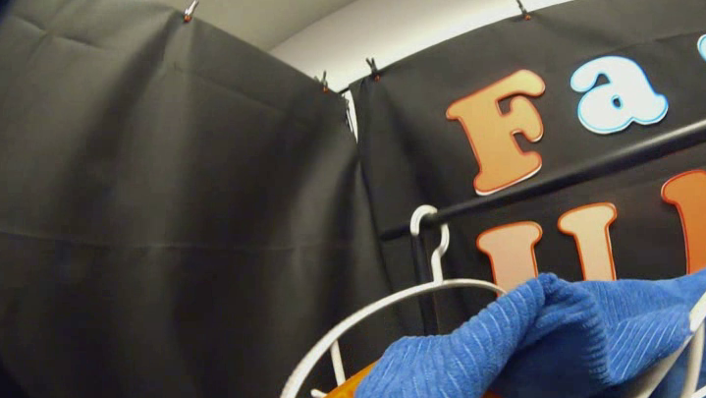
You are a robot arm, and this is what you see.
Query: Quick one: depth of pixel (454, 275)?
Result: 74.3 cm
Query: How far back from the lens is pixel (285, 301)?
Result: 57.7 cm
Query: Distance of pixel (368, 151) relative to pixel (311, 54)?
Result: 157.1 cm
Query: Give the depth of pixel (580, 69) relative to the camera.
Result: 59.0 cm
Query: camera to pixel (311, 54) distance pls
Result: 212.1 cm
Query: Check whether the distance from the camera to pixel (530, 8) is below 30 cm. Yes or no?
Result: no
